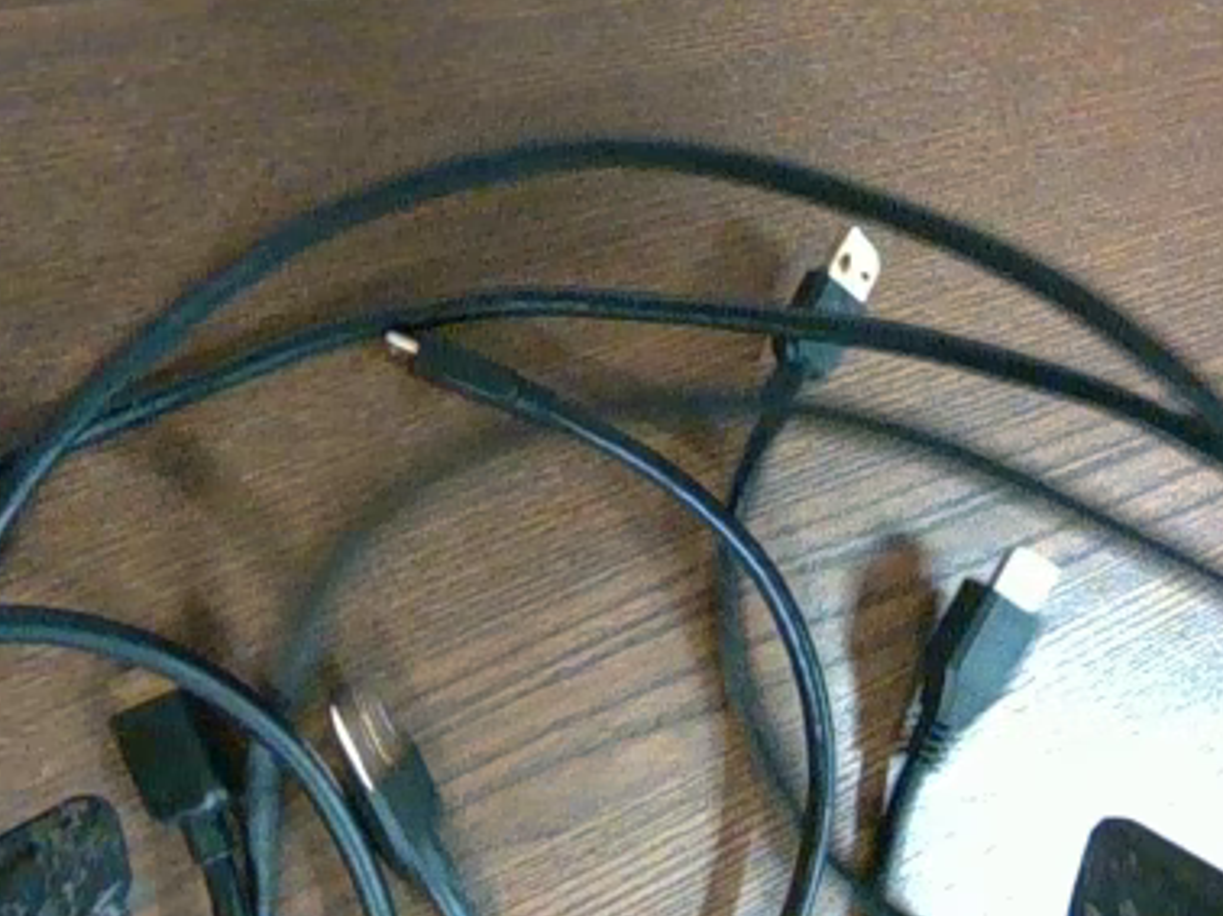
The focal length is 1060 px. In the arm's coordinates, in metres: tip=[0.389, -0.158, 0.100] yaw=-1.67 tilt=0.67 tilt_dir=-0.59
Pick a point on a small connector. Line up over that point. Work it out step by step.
Small connector: pixel (985, 636)
Going straight down, the gripper lands at: (410, 737)
Error right in the image ≈ 0.124 m
Error up in the image ≈ 0.019 m
Image right, in the arm's axes = (cos(yaw), sin(yaw)) = (cos(-1.67), sin(-1.67)) = (-0.099, -0.995)
Image up, in the arm's axes = (-sin(yaw), cos(yaw)) = (0.995, -0.099)
Move = error right × image right + error up × image up = 0.124 × (-0.099, -0.995) + 0.019 × (0.995, -0.099) = (0.007, -0.125) m
New position = tip + move = (0.389, -0.158) + (0.007, -0.125) = (0.396, -0.283) m
Length of the move = √(0.007² + (-0.125)²) = 0.125 m
Already lined up (within 0.02 m)? 0.125 ≥ 0.02, so no
